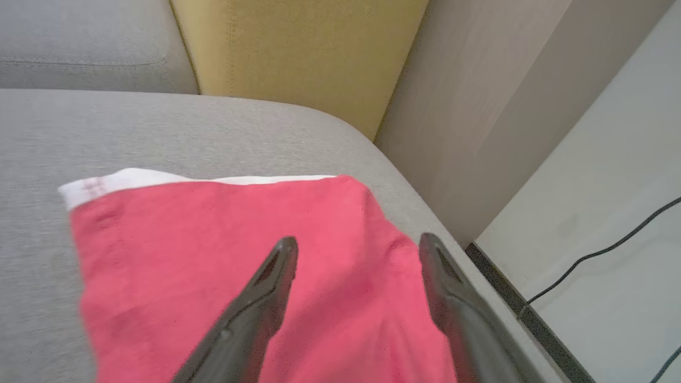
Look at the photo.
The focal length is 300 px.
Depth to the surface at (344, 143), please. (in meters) 0.342 m
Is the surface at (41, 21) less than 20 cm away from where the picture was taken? no
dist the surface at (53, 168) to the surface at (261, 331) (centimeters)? 19.8 cm
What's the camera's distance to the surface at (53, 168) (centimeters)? 18.9 cm
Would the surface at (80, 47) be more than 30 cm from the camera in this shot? yes
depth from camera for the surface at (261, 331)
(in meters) 0.077 m
